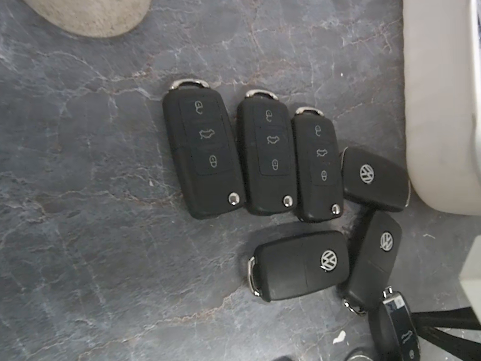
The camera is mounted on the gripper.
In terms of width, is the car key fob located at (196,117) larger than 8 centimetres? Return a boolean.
false
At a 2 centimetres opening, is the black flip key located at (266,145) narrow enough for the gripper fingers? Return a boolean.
false
